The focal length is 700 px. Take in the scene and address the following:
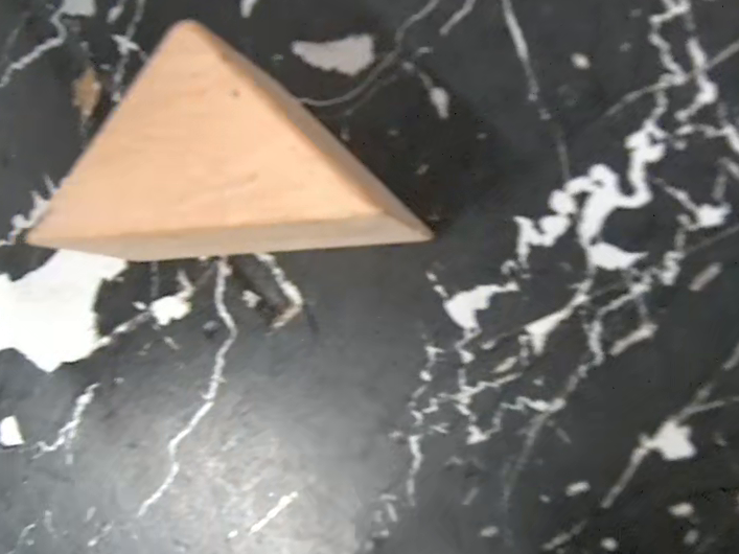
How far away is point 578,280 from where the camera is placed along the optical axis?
0.110 m

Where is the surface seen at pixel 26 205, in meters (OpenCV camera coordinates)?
(-0.070, -0.013, 0.147)

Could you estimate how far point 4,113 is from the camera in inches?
5.94

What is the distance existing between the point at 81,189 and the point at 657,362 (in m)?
0.090

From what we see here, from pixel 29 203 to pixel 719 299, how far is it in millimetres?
131

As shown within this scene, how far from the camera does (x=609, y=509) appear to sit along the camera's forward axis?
10.6 cm

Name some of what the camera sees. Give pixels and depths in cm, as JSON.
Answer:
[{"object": "plain wood triangle", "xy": [221, 151], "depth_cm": 9.8}]

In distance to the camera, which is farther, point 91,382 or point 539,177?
point 91,382

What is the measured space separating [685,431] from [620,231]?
30 mm

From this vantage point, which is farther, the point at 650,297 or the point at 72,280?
the point at 72,280

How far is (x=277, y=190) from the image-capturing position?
0.095m

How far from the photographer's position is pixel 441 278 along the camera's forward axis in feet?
0.385

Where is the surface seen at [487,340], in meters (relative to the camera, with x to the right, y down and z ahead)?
(0.019, 0.010, 0.114)

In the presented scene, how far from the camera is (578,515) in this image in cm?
10.7

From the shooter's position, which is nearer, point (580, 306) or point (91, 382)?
point (580, 306)

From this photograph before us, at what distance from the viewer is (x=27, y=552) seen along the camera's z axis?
141 millimetres

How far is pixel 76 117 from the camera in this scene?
0.475 feet
